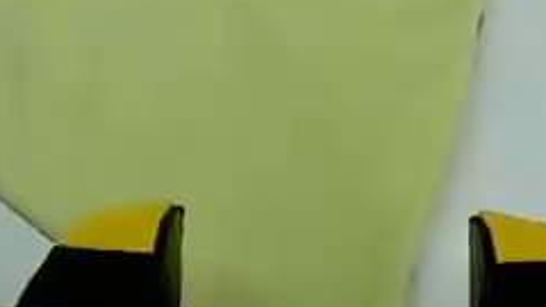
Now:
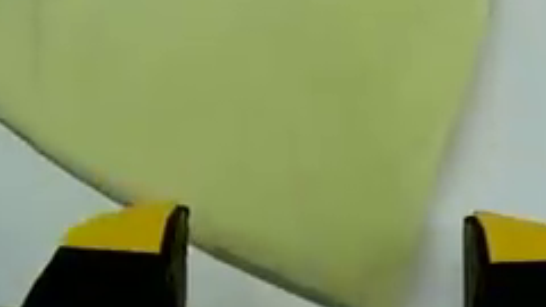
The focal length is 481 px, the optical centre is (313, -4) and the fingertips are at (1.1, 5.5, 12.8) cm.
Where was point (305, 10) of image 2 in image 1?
[287, 72]
